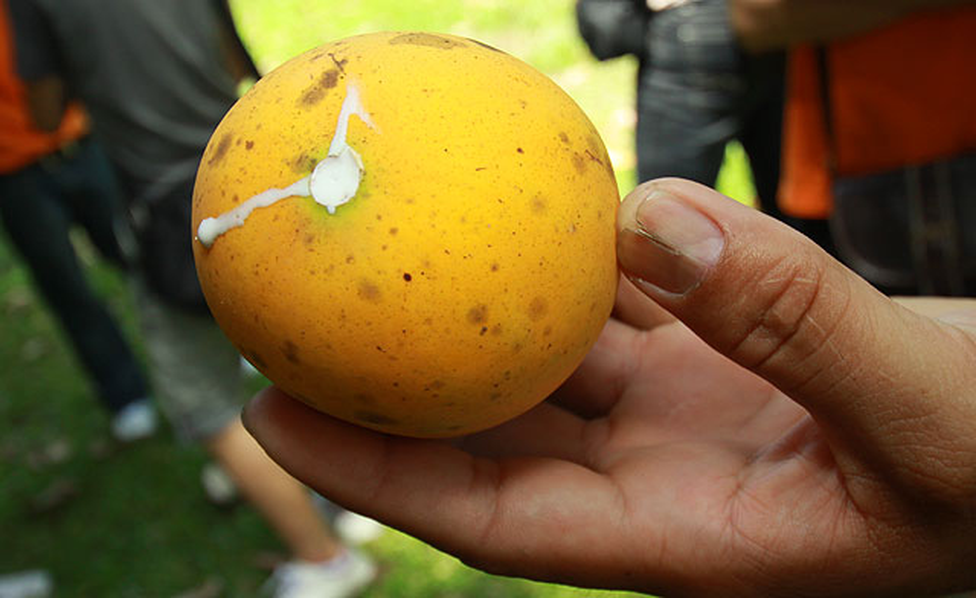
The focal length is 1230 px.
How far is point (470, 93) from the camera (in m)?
0.237
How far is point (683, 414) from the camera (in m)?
0.295
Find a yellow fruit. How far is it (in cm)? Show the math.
Position in the image: (407, 234)
Edge pixels: (200, 170), (612, 292)
Size in pixels = √((612 − 200)² + (292 − 170)²) = 430 px
Real size ≈ 8.2 cm
Depth = focal length × real size ÷ size in pixels = 1230 × 8.2 ÷ 430 = 23.5 cm
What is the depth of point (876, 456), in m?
0.237
